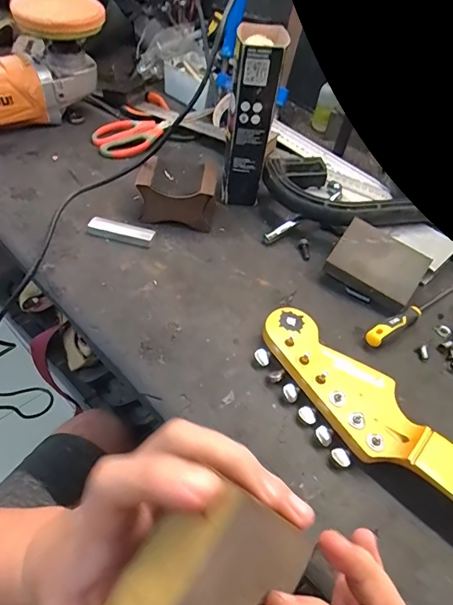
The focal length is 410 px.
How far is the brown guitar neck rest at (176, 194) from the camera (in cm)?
52.4
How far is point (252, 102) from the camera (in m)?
0.49
